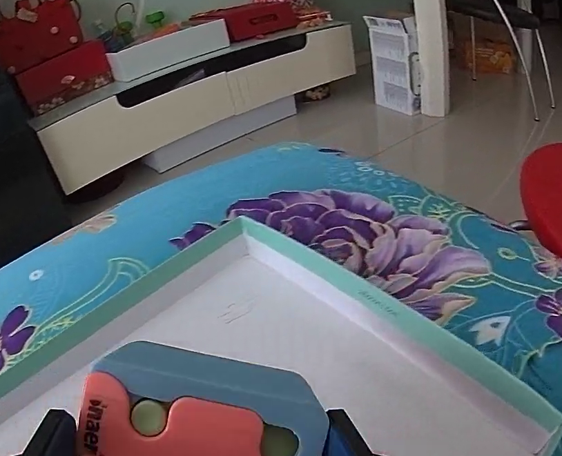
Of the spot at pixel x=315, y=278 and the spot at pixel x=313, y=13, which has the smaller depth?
spot at pixel x=315, y=278
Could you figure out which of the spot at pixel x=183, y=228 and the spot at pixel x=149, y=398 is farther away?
spot at pixel x=183, y=228
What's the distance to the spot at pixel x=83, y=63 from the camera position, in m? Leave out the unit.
1.21
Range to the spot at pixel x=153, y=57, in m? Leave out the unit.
1.25
